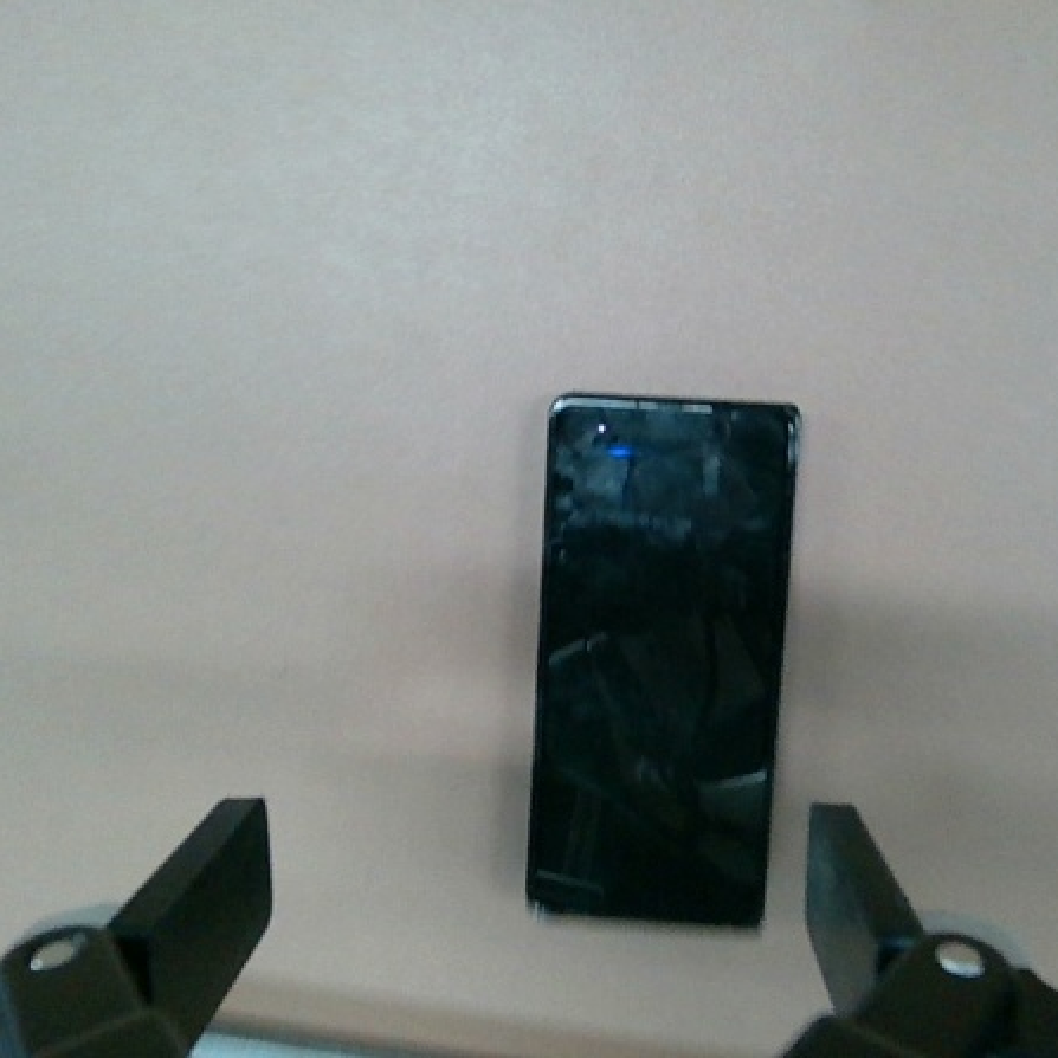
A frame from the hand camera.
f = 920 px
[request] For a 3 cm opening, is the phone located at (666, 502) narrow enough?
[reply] No
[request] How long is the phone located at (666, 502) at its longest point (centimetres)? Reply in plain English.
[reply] That's around 14.9 cm.
